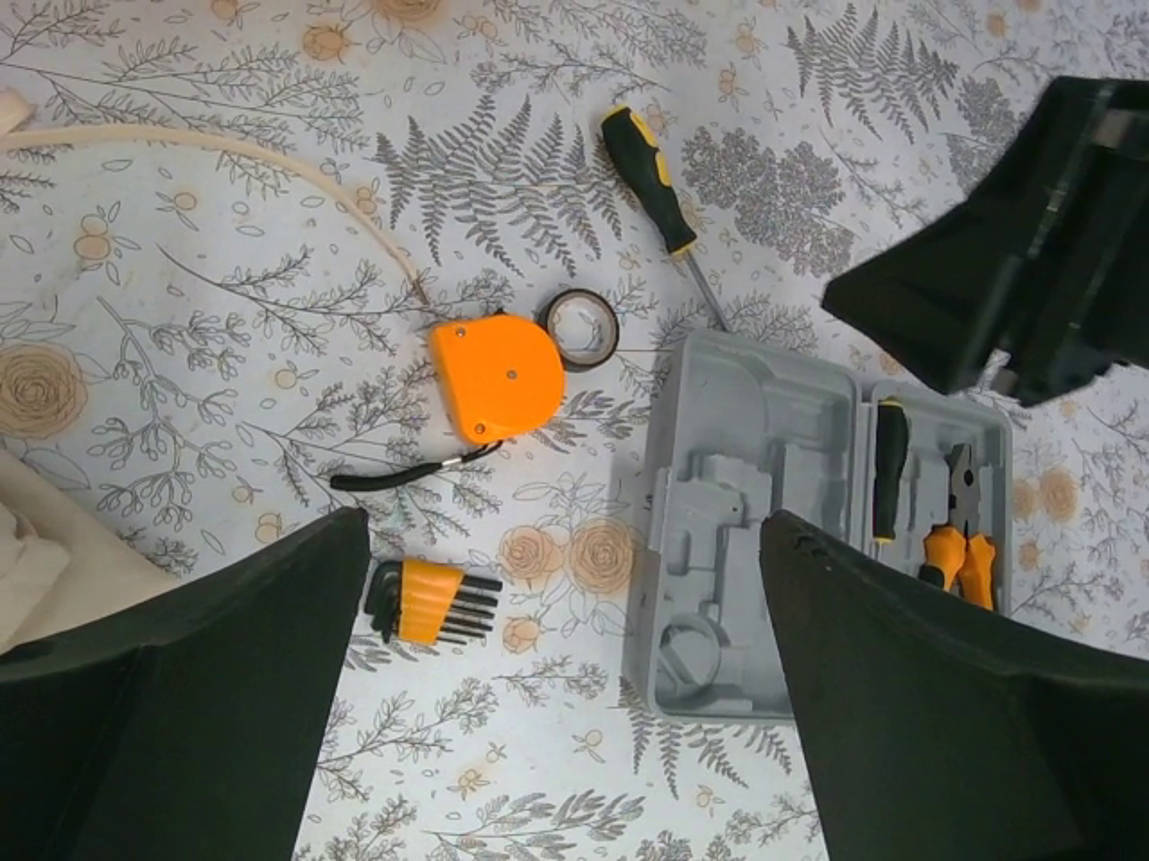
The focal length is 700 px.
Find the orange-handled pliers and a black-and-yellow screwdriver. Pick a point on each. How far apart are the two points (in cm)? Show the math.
Orange-handled pliers: at (959, 555), depth ≈ 41.8 cm
Black-and-yellow screwdriver: at (632, 144), depth ≈ 36.9 cm
Offset across the image ≈ 30.3 cm
Depth offset = 41.8 - 36.9 = 4.9 cm
Total distance = √(offset across the image² + depth offset²) = √(30.3² + 4.9²) = 30.7 cm
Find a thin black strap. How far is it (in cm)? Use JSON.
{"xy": [342, 483], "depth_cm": 31.3}
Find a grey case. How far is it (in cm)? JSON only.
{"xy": [760, 429], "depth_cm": 39.9}
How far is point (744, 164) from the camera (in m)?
0.425
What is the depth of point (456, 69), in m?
0.362
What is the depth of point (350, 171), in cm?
33.6
